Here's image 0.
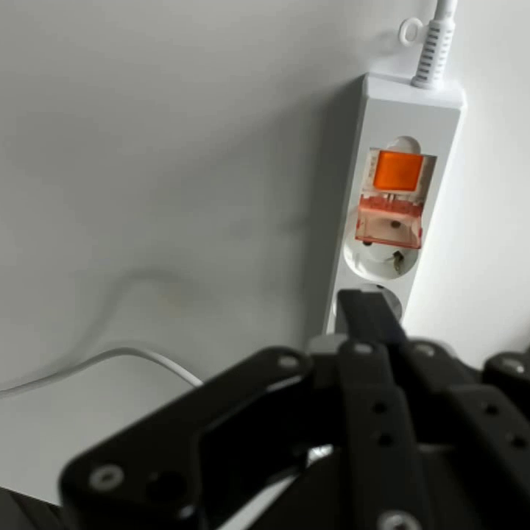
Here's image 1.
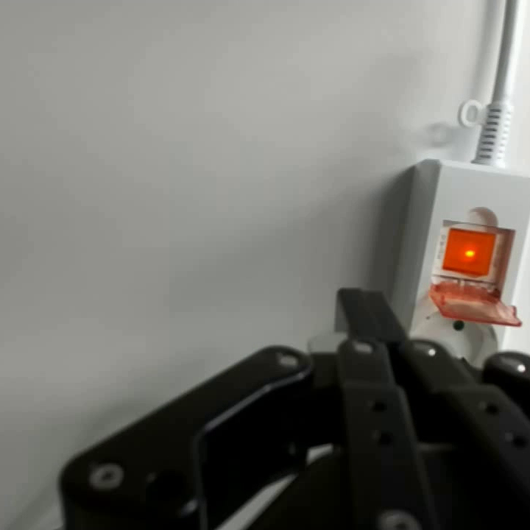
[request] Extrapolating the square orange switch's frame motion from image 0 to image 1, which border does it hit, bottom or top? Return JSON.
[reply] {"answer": "bottom"}
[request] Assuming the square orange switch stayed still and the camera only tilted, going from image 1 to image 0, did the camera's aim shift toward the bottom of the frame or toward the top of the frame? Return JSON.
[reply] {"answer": "toward the bottom of the frame"}
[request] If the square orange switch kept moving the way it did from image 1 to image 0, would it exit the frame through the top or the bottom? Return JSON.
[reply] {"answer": "the top"}
